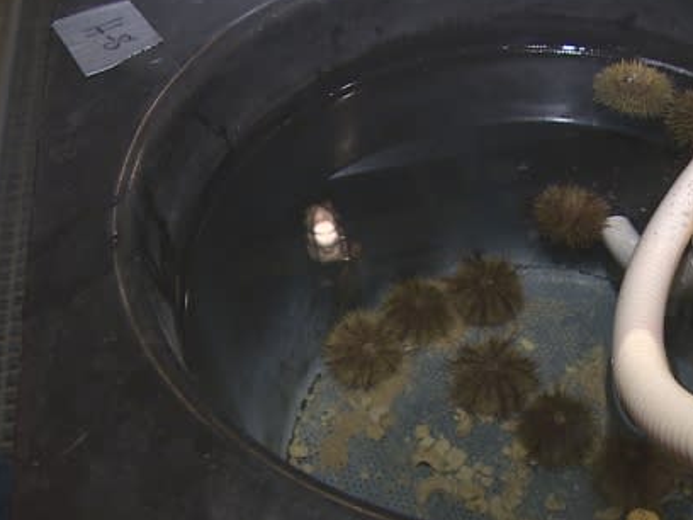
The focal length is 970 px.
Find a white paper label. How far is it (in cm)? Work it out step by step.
Position in the image: (106, 36)
Endpoints: (61, 39), (157, 33)
Span in pixels = √((157 - 61)² + (39 - 33)²) = 96 px
Actual span ≈ 6.5 cm
Distance = focal length × actual span / span in pixels = 970 × 6.5 / 96 = 65.7 cm
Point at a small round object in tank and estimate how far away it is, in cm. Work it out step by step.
Position in the image: (491, 378)
Endpoints: (450, 376), (539, 379)
Span in pixels = √((539 - 450)² + (379 - 376)²) = 89 px
Actual span ≈ 6.4 cm
Distance = focal length × actual span / span in pixels = 970 × 6.4 / 89 = 69.8 cm
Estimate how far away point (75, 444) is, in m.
0.468
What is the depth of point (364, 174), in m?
0.784
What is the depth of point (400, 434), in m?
0.700
